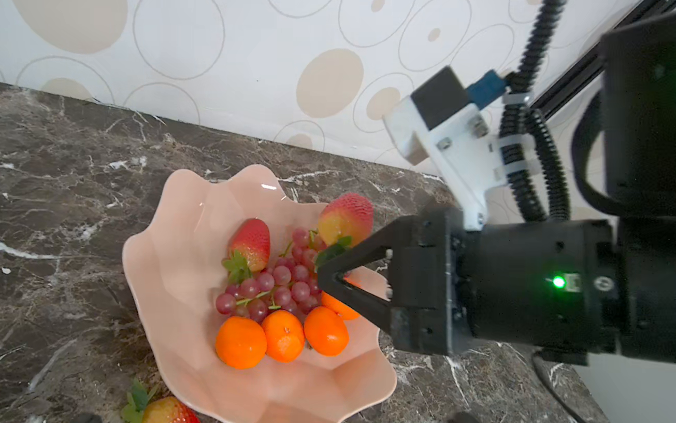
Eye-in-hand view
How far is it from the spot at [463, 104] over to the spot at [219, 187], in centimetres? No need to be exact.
Roughly 23 centimetres.
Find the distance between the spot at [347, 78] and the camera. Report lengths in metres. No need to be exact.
It's 0.55 metres away.
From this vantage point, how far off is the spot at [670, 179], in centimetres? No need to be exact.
Approximately 14 centimetres.
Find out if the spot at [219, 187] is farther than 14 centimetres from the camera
yes
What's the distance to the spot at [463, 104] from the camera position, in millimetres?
The camera is 212 millimetres from the spot at [463, 104].
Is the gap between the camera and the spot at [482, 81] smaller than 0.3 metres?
yes
